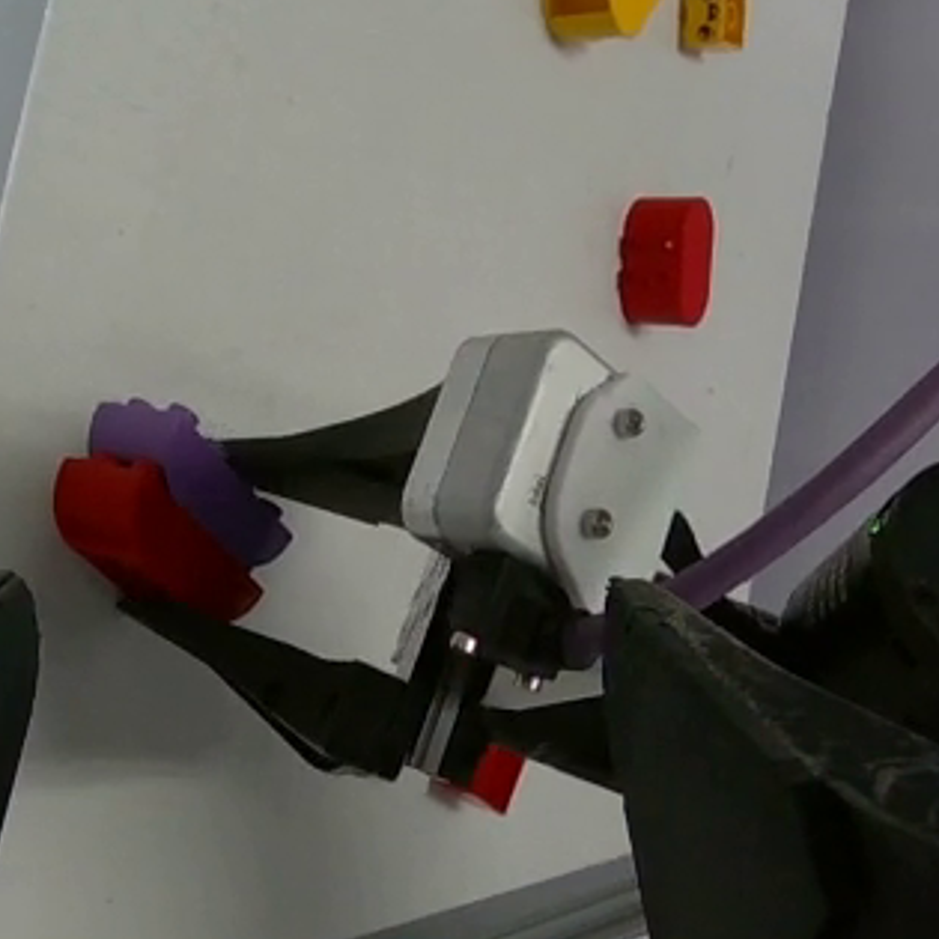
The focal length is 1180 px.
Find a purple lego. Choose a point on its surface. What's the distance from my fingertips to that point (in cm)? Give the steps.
Where the fingertips would meet: pixel (314, 602), depth ≈ 14.9 cm
Purple lego: pixel (129, 430), depth ≈ 32.2 cm
Ahead = object depth - fingertip depth = 32.2 - 14.9 = 17.3 cm
Right of the fingertips ≈ -5.7 cm
Down from the fingertips ≈ -2.8 cm
Straight-line distance = √(ahead² + right² + down²) = √(17.3² + (-5.7)² + (-2.8)²) = 18.4 cm
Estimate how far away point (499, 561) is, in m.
0.210
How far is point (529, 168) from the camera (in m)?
0.497
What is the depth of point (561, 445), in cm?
20.6
